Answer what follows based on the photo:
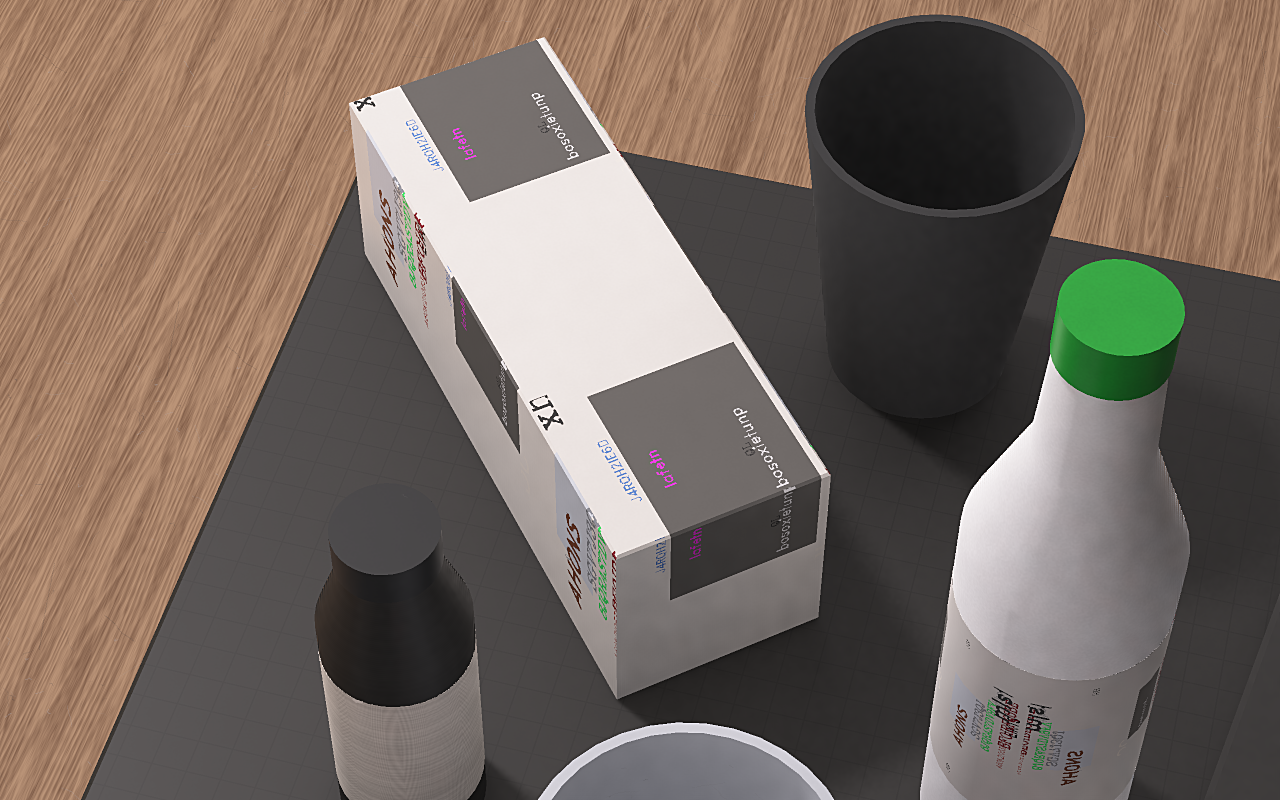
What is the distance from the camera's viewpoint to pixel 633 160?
3.428 feet

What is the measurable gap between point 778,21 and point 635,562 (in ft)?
4.04

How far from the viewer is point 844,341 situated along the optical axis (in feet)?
3.15

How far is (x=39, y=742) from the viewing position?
1.68m

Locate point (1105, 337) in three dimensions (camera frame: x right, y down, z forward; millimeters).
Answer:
(109, -15, 696)

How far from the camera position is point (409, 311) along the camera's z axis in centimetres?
98.3

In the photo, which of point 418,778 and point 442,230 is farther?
point 442,230

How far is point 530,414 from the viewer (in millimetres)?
880

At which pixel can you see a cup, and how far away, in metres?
(934, 148), 0.964 metres

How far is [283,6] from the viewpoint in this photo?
2049 millimetres

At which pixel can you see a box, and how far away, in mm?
(590, 367), 889 mm

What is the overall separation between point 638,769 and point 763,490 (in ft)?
0.38

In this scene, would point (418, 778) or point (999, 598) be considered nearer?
point (999, 598)

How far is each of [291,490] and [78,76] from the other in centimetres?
111.4

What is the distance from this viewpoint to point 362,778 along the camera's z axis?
848 mm

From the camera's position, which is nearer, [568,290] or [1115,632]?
[1115,632]

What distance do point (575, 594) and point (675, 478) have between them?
0.06 metres

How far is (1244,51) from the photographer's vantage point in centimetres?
202.5

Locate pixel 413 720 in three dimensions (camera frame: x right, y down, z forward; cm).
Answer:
(-6.3, 8.9, 81.8)
